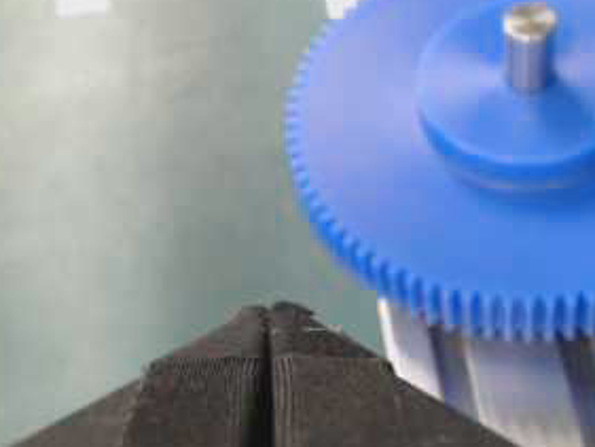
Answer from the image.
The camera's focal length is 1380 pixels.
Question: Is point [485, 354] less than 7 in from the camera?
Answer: No

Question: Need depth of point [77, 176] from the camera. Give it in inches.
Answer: Roughly 16.3 in.

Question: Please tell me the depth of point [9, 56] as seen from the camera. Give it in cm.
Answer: About 44.8 cm.

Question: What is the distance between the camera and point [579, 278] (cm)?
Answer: Looks like 30.4 cm.

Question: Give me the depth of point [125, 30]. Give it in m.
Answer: Somewhere near 0.447 m.

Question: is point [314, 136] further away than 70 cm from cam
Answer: No

